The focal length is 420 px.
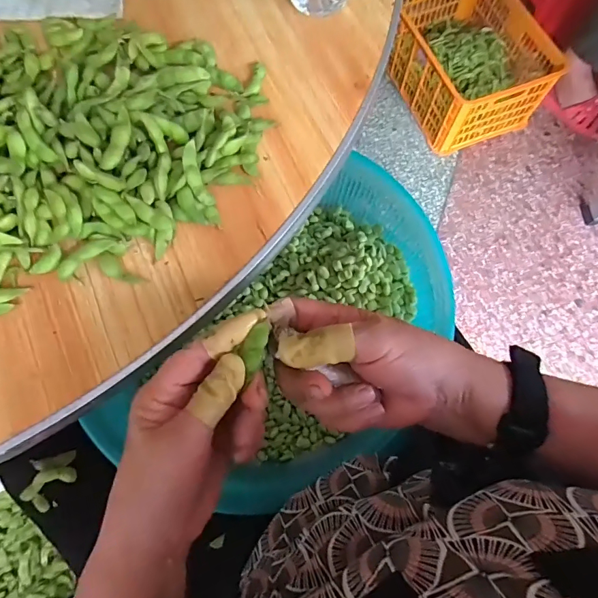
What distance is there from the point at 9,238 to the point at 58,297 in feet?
0.185

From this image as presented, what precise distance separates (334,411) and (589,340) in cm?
109.0

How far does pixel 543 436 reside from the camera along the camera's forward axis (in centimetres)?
26.1

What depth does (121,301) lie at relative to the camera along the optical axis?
31.6 cm

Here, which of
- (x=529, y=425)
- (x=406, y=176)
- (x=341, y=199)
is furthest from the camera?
(x=406, y=176)

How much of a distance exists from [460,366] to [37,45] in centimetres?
46.9

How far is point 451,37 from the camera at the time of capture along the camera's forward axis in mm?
1213

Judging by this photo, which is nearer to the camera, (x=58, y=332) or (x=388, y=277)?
(x=58, y=332)

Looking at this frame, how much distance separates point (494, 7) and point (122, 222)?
4.528 feet

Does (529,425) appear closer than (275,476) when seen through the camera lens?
Yes

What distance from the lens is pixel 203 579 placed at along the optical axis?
388 millimetres

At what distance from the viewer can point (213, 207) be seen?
0.335 metres

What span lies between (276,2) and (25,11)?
24.7 centimetres

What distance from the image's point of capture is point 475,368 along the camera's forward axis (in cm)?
26.4

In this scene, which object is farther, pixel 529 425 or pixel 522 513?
pixel 529 425

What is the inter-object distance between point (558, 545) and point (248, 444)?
159 mm

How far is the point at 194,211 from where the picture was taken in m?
0.326

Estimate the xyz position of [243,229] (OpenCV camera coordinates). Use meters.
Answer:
(-0.045, -0.056, 0.334)

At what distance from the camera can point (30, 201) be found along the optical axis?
31.6 cm

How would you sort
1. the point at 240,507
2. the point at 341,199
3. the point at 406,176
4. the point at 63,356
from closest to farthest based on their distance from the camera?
the point at 63,356
the point at 240,507
the point at 341,199
the point at 406,176

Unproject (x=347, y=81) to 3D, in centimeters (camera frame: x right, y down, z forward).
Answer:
(4.4, -19.7, 37.4)

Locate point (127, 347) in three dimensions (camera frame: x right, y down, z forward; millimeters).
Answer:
(-126, 35, 304)

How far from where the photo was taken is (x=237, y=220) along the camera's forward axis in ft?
1.107
